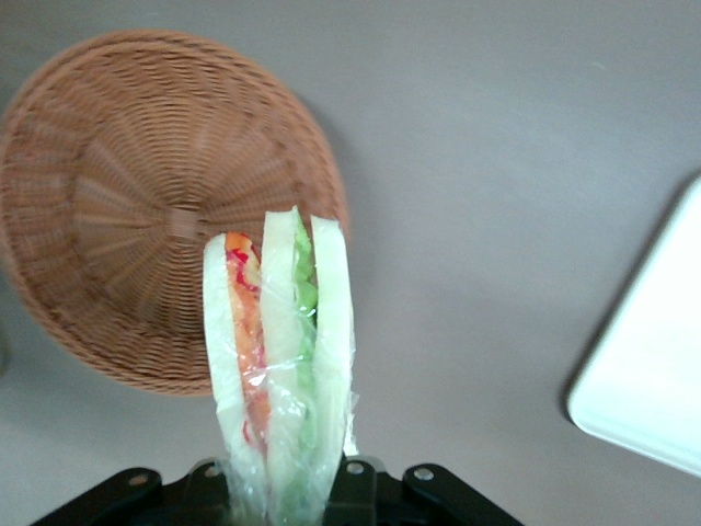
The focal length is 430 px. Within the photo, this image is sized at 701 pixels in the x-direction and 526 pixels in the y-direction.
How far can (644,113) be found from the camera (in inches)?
13.77

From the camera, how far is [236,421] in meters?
0.111

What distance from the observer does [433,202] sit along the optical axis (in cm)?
37.5

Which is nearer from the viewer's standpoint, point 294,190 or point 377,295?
point 294,190

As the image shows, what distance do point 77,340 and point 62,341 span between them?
11mm

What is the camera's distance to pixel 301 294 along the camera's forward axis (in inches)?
4.81

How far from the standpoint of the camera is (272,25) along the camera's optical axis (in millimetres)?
350

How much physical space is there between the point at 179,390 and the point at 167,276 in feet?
0.338

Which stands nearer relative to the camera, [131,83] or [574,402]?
[131,83]

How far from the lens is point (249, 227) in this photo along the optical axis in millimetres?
372

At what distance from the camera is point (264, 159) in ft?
1.183

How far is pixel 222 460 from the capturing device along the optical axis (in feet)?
0.384

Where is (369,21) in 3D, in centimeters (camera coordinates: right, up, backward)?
(1.3, 20.2, -34.6)

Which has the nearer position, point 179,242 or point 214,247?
point 214,247

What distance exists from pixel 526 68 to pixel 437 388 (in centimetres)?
29.6

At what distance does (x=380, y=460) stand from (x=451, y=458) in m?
0.072

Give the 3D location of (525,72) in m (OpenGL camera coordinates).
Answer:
(0.142, 0.161, -0.348)
